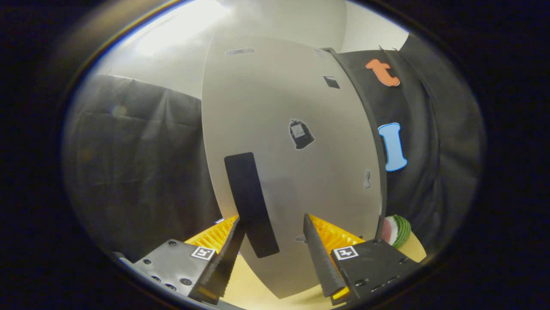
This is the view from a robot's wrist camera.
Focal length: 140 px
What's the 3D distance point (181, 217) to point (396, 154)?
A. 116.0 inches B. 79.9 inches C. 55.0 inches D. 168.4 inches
C. 55.0 inches
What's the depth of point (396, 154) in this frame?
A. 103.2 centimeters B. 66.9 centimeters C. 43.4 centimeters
B. 66.9 centimeters
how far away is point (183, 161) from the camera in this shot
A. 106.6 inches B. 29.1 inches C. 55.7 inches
B. 29.1 inches
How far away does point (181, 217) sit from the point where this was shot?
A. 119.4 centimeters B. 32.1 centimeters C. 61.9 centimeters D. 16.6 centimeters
C. 61.9 centimeters
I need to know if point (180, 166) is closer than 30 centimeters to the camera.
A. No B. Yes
A. No
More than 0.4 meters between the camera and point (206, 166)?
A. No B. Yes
B. Yes
